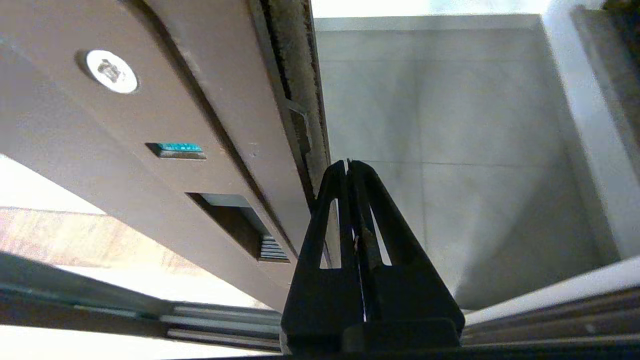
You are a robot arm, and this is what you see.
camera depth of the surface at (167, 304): 116 centimetres
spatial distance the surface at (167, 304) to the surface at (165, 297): 3 centimetres
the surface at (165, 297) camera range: 116 centimetres
